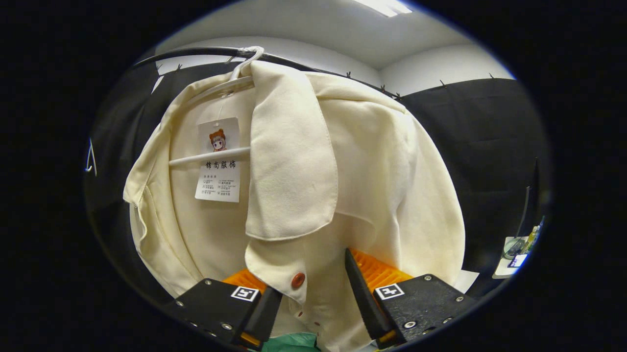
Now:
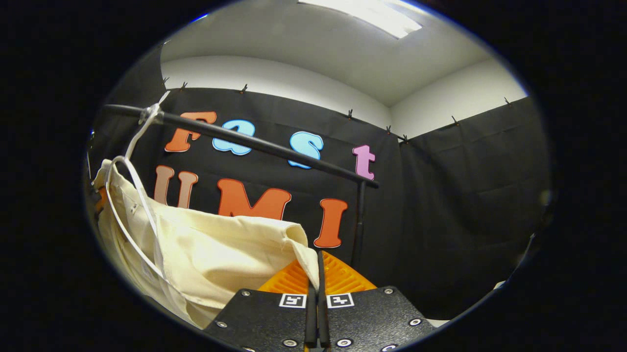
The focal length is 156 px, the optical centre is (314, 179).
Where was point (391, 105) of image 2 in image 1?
[380, 69]
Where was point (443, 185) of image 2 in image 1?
[437, 136]
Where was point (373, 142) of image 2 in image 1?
hidden
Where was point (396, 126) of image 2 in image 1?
[387, 85]
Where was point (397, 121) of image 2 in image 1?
[387, 81]
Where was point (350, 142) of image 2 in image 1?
hidden
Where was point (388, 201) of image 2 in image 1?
hidden
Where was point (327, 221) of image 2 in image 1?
hidden
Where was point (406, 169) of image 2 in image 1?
hidden
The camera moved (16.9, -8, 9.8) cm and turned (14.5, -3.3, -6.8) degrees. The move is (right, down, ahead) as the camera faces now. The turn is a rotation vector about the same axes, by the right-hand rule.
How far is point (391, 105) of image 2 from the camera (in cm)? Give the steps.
In image 1: (380, 69)
Lens distortion: too large to triangulate
Estimated depth ≈ 221.3 cm
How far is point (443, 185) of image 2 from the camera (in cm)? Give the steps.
In image 1: (437, 136)
Lens distortion: too large to triangulate
Estimated depth ≈ 81.5 cm
